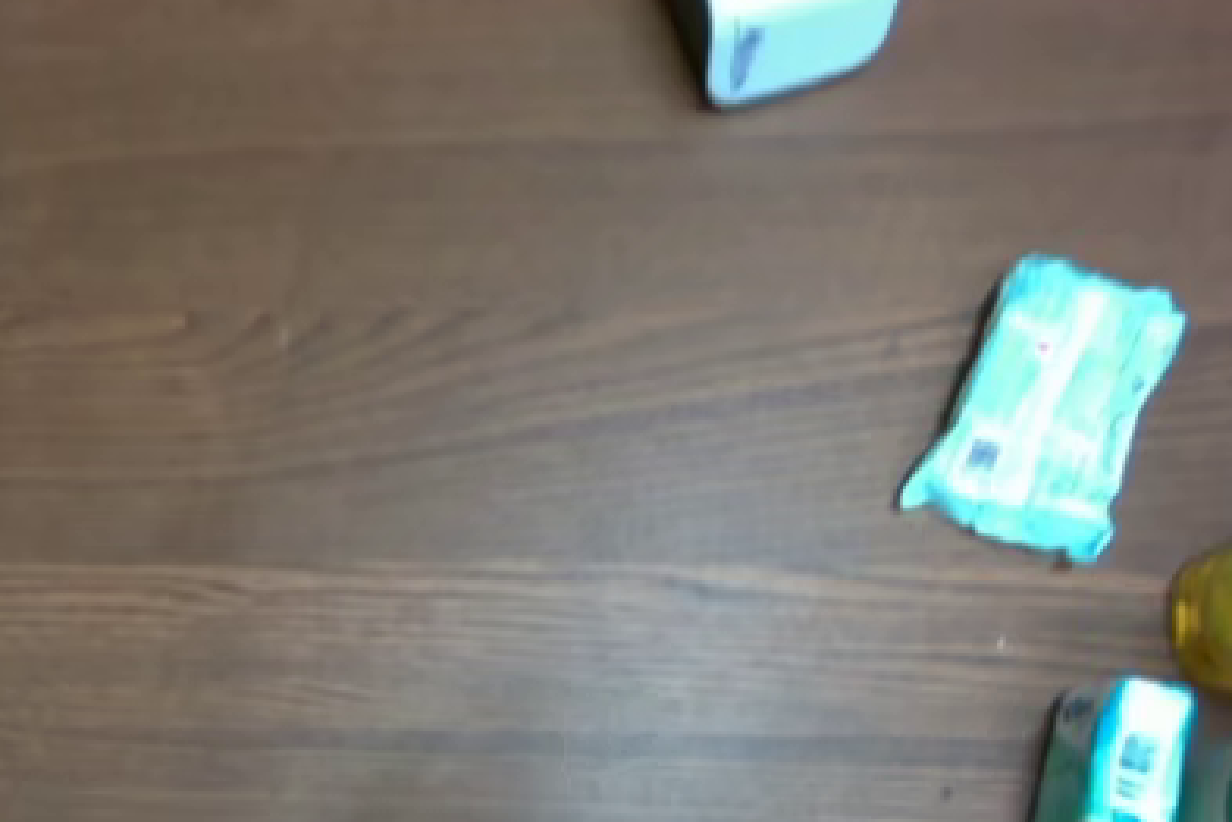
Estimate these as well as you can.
With respect to the picture, does the mint-green packet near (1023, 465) head down or up to reach the white barcode scanner?
Up
Do you think the mint-green packet is narrow enough for the gripper fingers if they open to 0.1 m?
Yes
Which way must the mint-green packet move to reach the white barcode scanner, left or right?
Left
